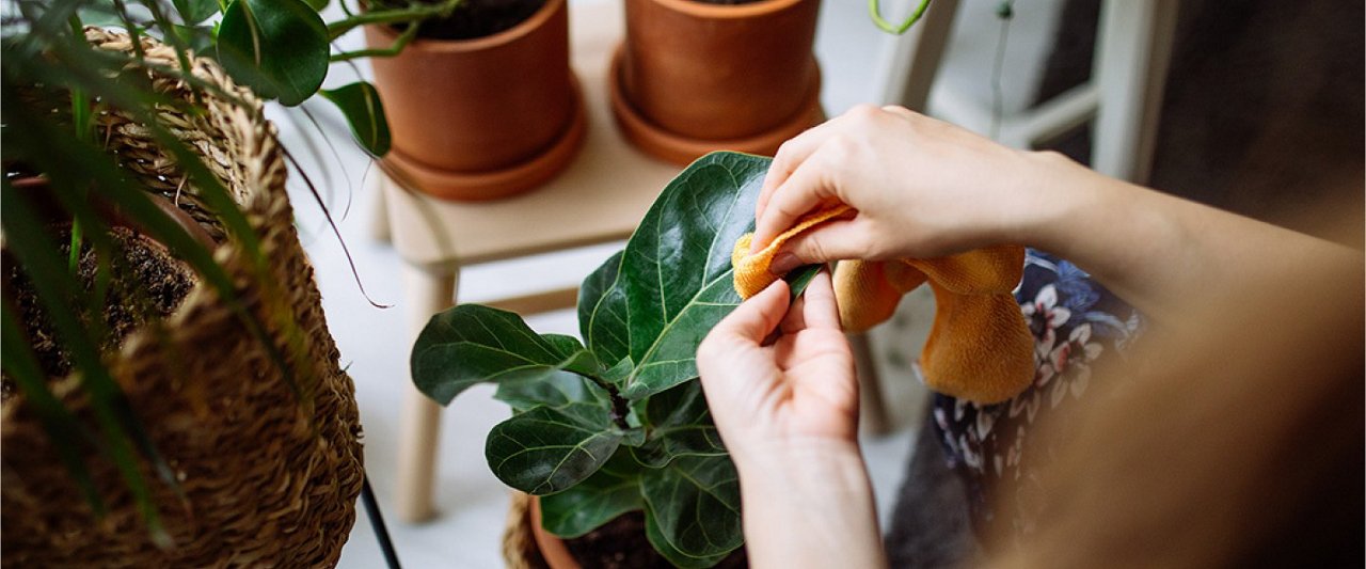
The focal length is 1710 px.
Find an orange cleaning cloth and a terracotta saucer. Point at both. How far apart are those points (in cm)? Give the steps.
Orange cleaning cloth: at (964, 307), depth ≈ 90.5 cm
Terracotta saucer: at (701, 146), depth ≈ 109.5 cm
Gap across the image ≈ 16.9 cm
Depth gap = 109.5 - 90.5 = 19.0 cm
Distance = sqrt(gap across the image^2 + depth gap^2) = sqrt(16.9^2 + 19.0^2) = 25.4 cm
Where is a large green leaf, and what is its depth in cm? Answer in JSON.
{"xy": [684, 267], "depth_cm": 85.0}
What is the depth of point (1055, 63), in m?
1.640
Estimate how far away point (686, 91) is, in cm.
107.4
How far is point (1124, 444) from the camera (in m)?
0.703
